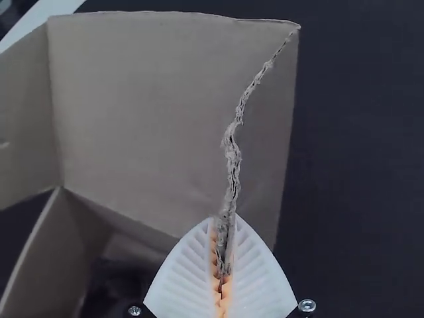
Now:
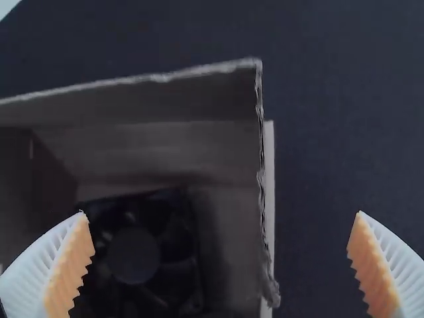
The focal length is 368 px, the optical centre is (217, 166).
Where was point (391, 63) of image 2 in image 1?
[415, 119]
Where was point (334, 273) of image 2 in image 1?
out of view
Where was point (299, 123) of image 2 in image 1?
[309, 209]
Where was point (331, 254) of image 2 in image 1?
out of view
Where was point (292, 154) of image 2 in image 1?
[301, 247]
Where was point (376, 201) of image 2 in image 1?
[389, 291]
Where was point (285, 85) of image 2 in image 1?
[296, 163]
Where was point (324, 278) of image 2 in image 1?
out of view
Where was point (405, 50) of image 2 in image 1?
out of view
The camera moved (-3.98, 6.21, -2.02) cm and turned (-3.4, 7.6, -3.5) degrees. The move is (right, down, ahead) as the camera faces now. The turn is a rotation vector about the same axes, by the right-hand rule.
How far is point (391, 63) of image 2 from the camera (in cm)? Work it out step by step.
Match in image 1: (415, 119)
Lens distortion: too large to triangulate
Estimated depth ≈ 35.9 cm
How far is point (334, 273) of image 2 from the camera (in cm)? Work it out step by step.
Match in image 1: out of view, so can't triangulate
Estimated depth ≈ 26.5 cm
